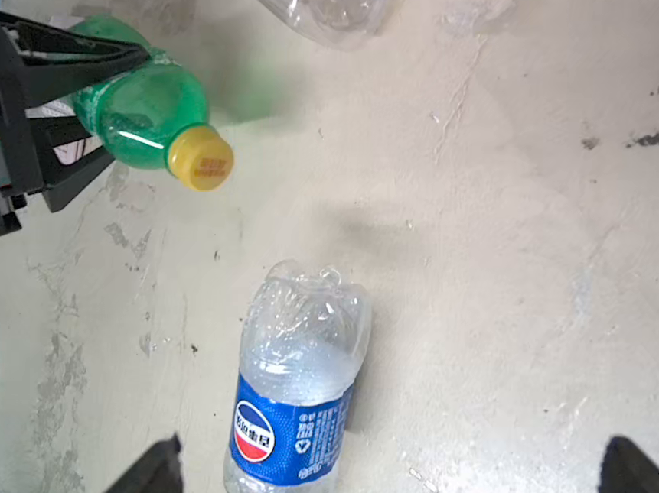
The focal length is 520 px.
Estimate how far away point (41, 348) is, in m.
0.501
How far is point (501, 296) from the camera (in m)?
0.236
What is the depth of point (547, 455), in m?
0.218
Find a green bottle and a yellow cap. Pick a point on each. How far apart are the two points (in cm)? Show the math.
Green bottle: pixel (145, 111), depth ≈ 26.3 cm
Yellow cap: pixel (200, 155), depth ≈ 25.6 cm
Gap across the image ≈ 3.8 cm
Depth gap = 26.3 − 25.6 = 0.7 cm
Total distance = √(gap across the image² + depth gap²) = √(3.8² + 0.7²) = 3.9 cm
